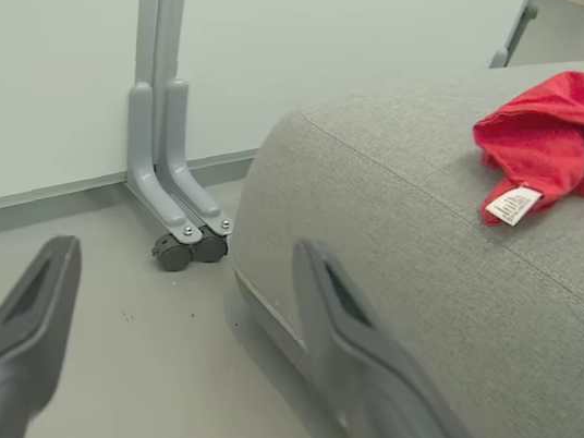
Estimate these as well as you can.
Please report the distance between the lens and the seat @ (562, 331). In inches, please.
Its depth is about 15.9 inches.
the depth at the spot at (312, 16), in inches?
It's roughly 38.4 inches from the lens.
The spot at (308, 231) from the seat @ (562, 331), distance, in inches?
9.0 inches
